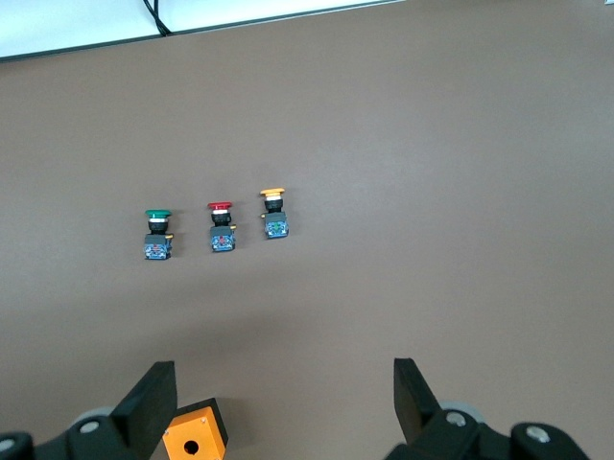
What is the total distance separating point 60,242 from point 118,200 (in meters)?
0.12

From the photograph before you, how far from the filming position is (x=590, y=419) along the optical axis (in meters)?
0.64

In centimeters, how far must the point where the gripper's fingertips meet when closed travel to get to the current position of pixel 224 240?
43.8

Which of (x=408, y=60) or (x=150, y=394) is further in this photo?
(x=408, y=60)

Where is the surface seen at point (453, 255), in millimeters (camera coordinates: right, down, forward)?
(242, 40, 621)

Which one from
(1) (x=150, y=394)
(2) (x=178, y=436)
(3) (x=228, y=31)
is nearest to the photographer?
(1) (x=150, y=394)

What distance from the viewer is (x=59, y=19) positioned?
0.58 m

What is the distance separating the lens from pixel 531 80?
617 millimetres

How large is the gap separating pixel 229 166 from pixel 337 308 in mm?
293

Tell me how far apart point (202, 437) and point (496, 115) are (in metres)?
0.69

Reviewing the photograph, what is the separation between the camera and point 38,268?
0.60 meters

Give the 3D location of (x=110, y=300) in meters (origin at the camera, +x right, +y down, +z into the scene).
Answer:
(-0.324, 0.113, 0.603)

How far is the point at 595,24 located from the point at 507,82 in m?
0.17

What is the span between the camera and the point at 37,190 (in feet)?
1.95

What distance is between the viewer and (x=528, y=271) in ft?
2.06

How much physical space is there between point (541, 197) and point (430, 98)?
25.3 centimetres

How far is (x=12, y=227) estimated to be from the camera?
0.59 metres

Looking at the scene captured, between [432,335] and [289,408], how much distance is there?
0.883 ft

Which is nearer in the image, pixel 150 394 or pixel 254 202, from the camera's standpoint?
pixel 150 394

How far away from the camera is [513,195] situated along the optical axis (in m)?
0.62

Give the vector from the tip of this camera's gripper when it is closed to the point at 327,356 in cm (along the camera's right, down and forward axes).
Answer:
(4.1, 15.0, 45.5)

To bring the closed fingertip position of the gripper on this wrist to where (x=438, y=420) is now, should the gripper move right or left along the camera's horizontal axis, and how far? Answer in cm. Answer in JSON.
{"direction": "right", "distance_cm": 4.8}

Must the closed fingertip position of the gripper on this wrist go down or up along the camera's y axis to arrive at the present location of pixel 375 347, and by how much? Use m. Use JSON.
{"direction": "down", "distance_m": 0.135}

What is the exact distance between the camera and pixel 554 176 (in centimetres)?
62.3

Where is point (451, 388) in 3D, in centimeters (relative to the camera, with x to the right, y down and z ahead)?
(24.2, 26.8, 62.7)

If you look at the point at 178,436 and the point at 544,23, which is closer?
the point at 178,436

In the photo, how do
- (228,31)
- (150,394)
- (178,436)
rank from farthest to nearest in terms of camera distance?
(228,31) > (178,436) > (150,394)
